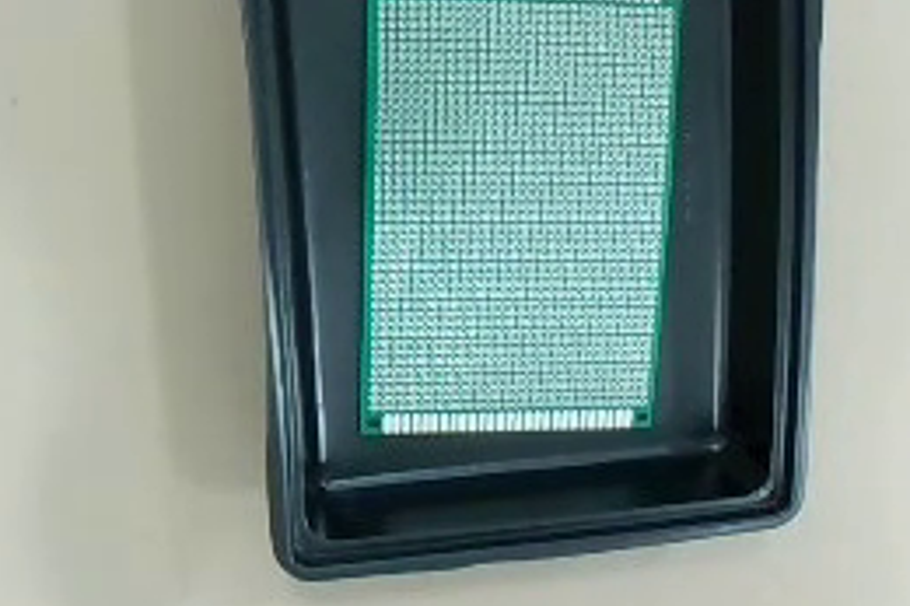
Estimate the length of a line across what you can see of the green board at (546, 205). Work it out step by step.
Real size ≈ 7.9 cm
Edge pixels: (368, 202), (669, 208)
Size in pixels = √((669 − 368)² + (208 − 202)²) = 301 px
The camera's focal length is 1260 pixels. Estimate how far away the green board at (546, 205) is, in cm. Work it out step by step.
Depth = focal length × real size ÷ size in pixels = 1260 × 7.9 ÷ 301 = 33.1 cm
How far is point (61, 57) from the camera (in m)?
0.30
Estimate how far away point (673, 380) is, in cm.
33.1
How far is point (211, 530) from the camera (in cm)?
33.8
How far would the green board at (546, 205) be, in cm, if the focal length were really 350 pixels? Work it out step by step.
Depth = focal length × real size ÷ size in pixels = 350 × 7.9 ÷ 301 = 9.2 cm
